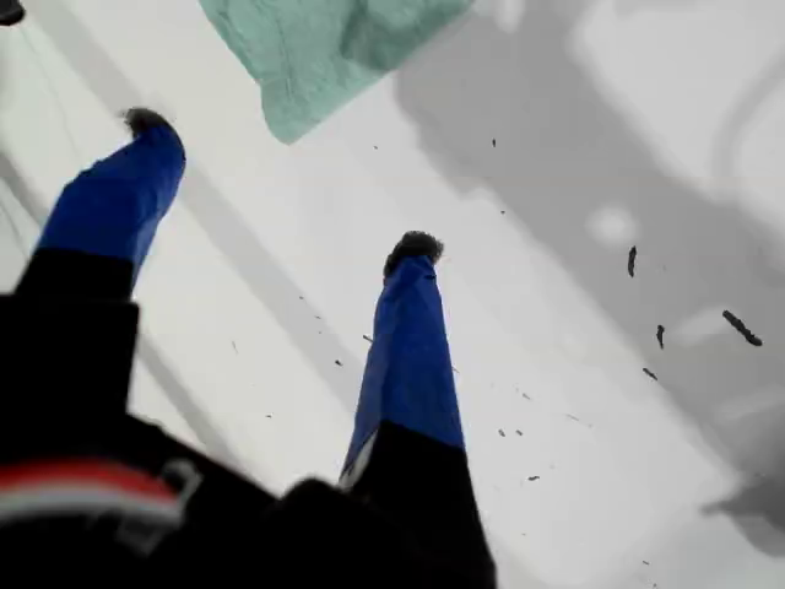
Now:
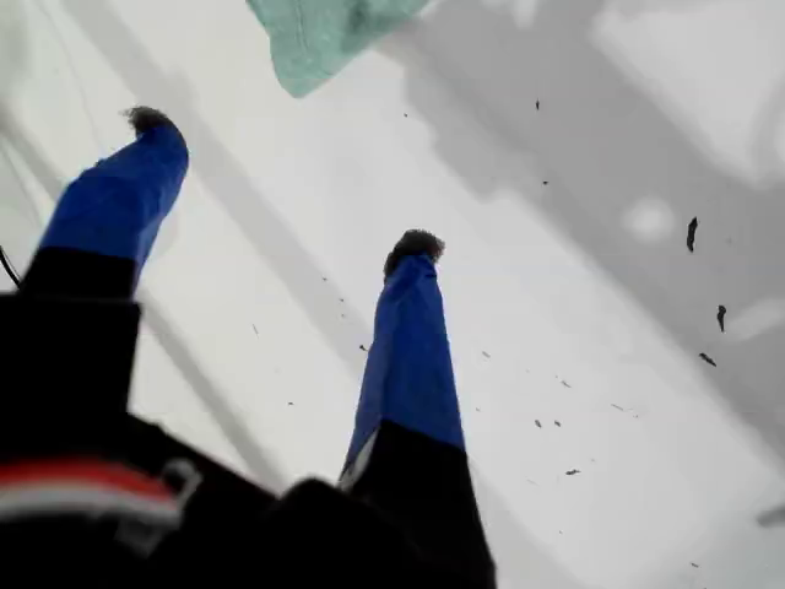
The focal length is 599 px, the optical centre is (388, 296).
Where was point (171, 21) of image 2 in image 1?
[153, 53]
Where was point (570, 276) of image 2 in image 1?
[528, 297]
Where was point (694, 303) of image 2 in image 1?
[637, 323]
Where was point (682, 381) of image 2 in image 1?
[629, 392]
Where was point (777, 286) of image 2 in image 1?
[708, 308]
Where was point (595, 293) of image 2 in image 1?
[550, 313]
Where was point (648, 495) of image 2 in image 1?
[603, 498]
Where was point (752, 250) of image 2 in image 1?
[685, 276]
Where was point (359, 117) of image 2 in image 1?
[333, 148]
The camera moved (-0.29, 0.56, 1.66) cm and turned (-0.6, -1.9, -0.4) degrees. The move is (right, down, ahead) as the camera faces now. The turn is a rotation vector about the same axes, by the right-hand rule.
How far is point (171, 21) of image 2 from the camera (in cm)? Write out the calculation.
Match in image 1: (153, 53)
Lens distortion: small
With the camera's turn undone = (153, 53) rotated by (0.6, 1.9, 0.4) degrees = (176, 47)
Disparity in y = 47 - 21 = 26 px
Pixels from centre = 47 - 296 = -249 px
Depth = (focal length · move down - pixels from centre · move ahead) / disparity = (599 · 0.56 - (-249) · 1.66) / 26 = (335.44 - (-413.34)) / 26 = 748.78 / 26 = 28.8 cm
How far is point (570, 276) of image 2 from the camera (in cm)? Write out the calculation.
Match in image 1: (528, 297)
Lens distortion: small
With the camera's turn undone = (528, 297) rotated by (0.6, 1.9, 0.4) degrees = (549, 292)
Disparity in x = 549 - 570 = -21 px
Pixels from centre = 549 - 388 = 161 px
Depth = (focal length · move right - pixels from centre · move ahead) / disparity = (599 · (-0.29) - 161 · 1.66) / (-21) = (-173.71 - 267.26) / (-21) = -440.97 / (-21) = 21.0 cm
